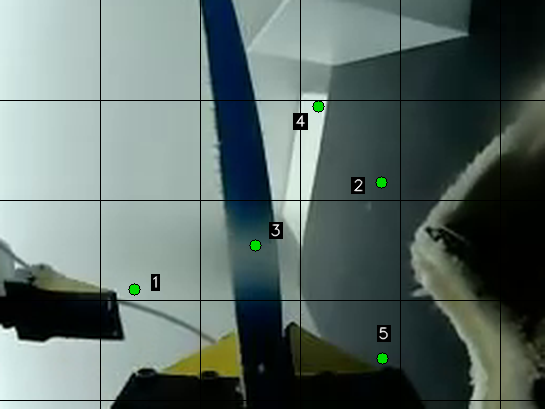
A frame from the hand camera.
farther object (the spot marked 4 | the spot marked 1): the spot marked 1
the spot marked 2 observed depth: 0.46m
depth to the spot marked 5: 0.40m
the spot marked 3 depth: 0.09m
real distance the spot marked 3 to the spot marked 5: 0.36m
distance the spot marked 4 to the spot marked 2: 0.90m
